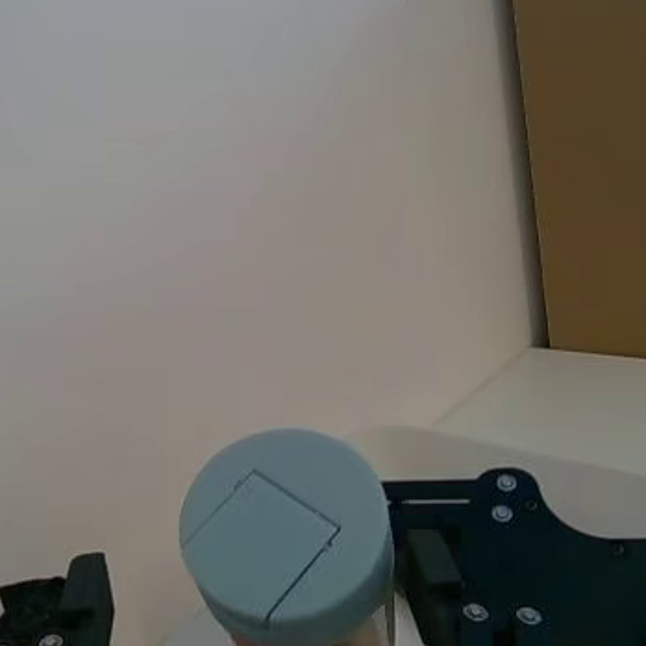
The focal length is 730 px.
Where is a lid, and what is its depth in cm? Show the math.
Position in the image: (284, 532)
Edges: (180, 541), (391, 541)
Size in the image = 391 - 180 = 211 px
Physical size: about 4.8 cm
Distance = focal length * physical size / size in the image = 730 * 4.8 / 211 = 16.6 cm
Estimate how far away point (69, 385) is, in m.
0.492
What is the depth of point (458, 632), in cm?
14.8
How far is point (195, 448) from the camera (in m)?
0.568
